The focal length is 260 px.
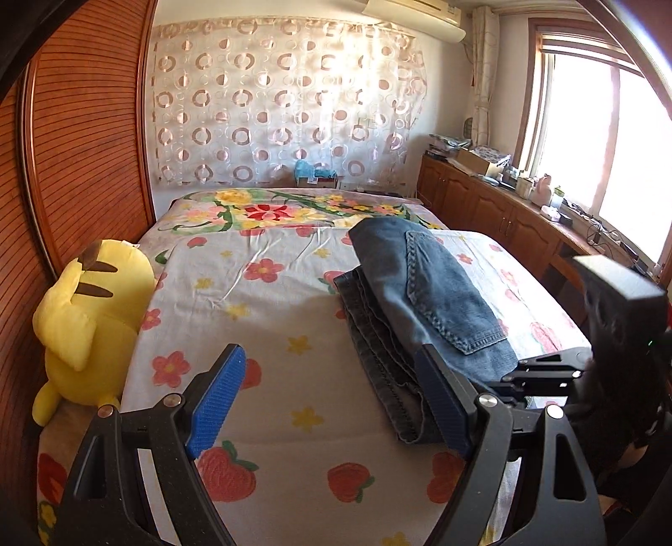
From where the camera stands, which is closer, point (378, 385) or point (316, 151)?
point (378, 385)

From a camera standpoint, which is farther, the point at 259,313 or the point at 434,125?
the point at 434,125

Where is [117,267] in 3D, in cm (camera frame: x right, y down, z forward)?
(-44.8, -3.3, 41.5)

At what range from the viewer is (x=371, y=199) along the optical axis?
143.9 centimetres

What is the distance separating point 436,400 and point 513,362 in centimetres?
18.6

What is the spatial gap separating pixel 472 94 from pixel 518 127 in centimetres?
55.1

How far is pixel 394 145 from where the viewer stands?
1.900 meters

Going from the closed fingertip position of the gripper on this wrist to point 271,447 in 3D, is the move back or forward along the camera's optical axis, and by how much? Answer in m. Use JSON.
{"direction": "forward", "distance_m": 0.035}

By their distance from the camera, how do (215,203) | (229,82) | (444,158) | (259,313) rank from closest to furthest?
1. (259,313)
2. (215,203)
3. (229,82)
4. (444,158)

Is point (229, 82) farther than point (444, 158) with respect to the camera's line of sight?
No

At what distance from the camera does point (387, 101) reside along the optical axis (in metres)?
1.666

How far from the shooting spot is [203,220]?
96.0cm

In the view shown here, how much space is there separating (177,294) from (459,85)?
2.623m

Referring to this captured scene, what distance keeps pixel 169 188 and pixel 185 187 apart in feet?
0.473

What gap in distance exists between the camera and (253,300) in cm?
29.1

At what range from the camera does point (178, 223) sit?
88.2 centimetres

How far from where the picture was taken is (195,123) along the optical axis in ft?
4.891

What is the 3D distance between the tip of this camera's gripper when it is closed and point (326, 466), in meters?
0.103

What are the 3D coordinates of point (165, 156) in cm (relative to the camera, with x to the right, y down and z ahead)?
(-129.5, -99.6, 157.2)

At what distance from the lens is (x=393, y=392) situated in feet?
0.685

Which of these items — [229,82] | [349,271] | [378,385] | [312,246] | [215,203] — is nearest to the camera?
[378,385]

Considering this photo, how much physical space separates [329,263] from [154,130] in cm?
206.5

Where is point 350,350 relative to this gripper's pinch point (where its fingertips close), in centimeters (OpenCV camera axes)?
(2.1, 3.1, 12.1)

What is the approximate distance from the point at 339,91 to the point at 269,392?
208.3 centimetres

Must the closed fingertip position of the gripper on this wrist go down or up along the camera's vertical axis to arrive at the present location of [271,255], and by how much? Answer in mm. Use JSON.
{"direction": "up", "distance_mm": 74}

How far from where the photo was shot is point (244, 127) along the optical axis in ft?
5.311

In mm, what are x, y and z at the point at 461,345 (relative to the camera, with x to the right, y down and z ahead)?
(117, 54, 206)
